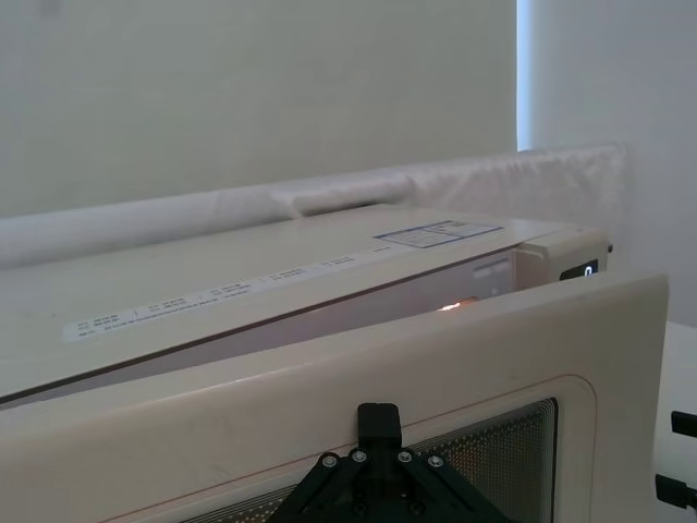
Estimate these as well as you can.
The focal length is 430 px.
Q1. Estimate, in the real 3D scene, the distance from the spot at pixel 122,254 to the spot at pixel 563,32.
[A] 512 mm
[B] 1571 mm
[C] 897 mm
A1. C

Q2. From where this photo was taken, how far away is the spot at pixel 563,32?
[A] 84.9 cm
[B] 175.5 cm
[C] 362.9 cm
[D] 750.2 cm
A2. A

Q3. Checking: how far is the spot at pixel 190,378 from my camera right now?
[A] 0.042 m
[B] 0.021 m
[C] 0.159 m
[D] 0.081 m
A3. C

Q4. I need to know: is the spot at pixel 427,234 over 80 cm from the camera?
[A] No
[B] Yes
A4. A

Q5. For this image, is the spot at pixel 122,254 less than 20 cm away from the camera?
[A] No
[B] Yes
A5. A

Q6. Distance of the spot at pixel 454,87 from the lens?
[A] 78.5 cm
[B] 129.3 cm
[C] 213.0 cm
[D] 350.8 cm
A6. A

